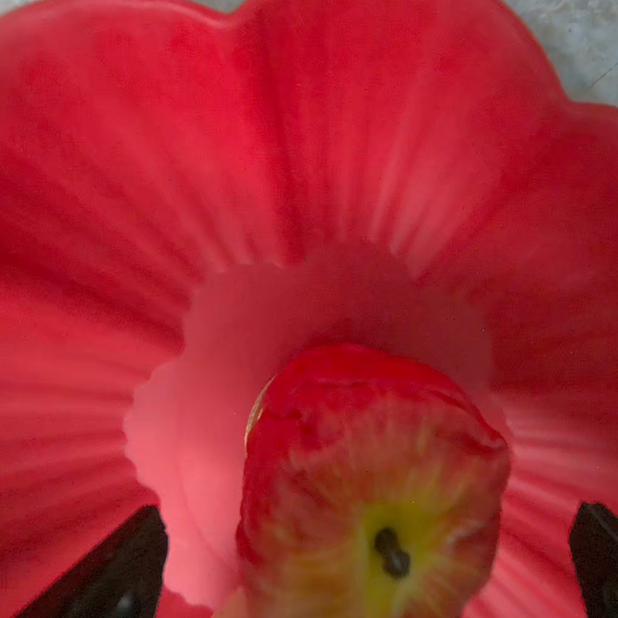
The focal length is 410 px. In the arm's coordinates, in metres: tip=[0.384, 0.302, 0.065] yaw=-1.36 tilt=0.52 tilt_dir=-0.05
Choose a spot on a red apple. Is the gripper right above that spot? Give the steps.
Red apple: pixel (337, 402)
Where the gripper would land: (364, 528)
Error right in the image ~ -0.006 m
Error up in the image ~ 0.028 m
Image right, in the arm's axes = (cos(yaw), sin(yaw)) = (cos(-1.36), sin(-1.36)) = (0.209, -0.978)
Image up, in the arm's axes = (-sin(yaw), cos(yaw)) = (0.978, 0.209)
Move = error right * image right + error up * image up = -0.006 * (0.209, -0.978) + 0.028 * (0.978, 0.209) = (0.026, 0.012) m
Goal = tip + move = (0.384, 0.302) + (0.026, 0.012) = (0.410, 0.314) m
Distance to move = sqrt(0.026**2 + 0.012**2) = 0.029 m
Lined up (within 0.02 m)? 0.029 >= 0.02, so no
